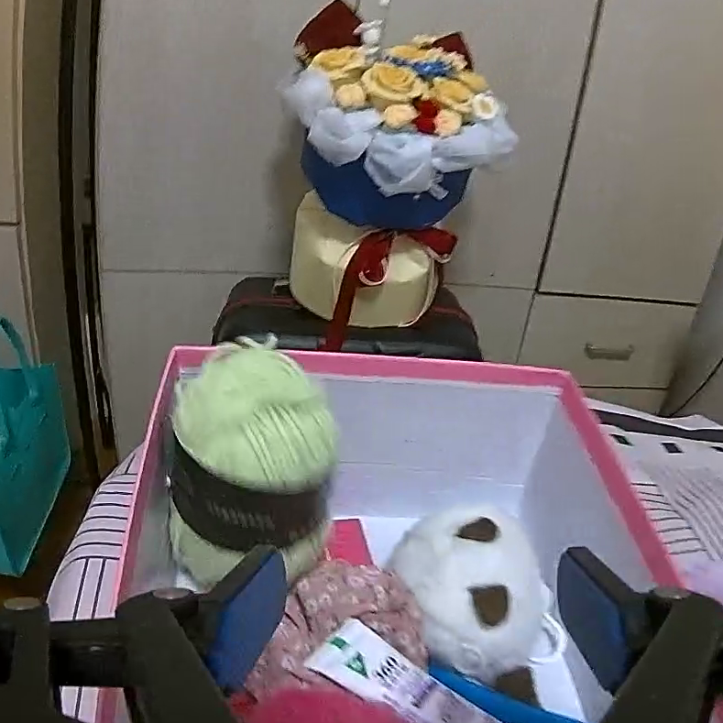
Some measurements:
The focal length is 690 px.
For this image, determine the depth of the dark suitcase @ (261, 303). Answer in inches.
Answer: 35.0in
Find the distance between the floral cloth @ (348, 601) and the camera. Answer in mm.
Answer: 287mm
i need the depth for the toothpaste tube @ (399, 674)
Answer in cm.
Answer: 25.7cm
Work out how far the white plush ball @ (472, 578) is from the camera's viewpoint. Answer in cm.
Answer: 28.7cm
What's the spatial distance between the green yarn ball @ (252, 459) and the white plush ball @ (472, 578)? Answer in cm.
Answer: 10.6cm
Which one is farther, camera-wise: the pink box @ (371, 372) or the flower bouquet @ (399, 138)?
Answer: The flower bouquet
